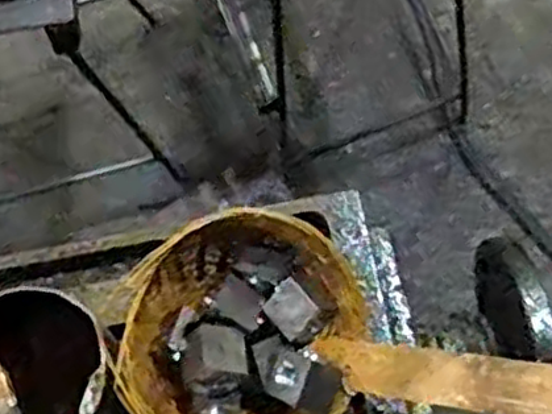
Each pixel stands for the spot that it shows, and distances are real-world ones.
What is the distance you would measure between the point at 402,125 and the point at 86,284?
993mm

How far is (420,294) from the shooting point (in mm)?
1515

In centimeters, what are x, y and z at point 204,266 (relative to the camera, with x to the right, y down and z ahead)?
(-4.4, 3.7, 54.3)

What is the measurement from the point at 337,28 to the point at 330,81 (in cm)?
10.0

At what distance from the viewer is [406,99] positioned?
1552 millimetres

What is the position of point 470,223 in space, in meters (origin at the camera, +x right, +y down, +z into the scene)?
(0.339, 0.028, 1.482)

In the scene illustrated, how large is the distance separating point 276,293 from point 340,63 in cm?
110.9

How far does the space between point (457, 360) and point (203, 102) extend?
1.166 metres

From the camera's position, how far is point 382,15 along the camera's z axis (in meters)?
1.566

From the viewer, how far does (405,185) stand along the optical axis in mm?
1510

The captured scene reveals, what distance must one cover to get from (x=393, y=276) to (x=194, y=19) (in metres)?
1.153

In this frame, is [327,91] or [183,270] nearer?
[183,270]

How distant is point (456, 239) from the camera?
1491mm

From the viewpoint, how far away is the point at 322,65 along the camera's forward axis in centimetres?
156.0

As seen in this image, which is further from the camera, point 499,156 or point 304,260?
point 499,156

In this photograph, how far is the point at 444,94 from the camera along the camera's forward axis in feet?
5.098

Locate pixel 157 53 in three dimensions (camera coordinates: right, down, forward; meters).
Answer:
(-0.224, -0.292, 1.636)

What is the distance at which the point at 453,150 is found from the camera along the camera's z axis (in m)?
1.487

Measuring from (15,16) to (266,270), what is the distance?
2.065 ft

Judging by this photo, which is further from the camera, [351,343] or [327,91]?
[327,91]

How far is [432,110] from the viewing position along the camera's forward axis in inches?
58.29
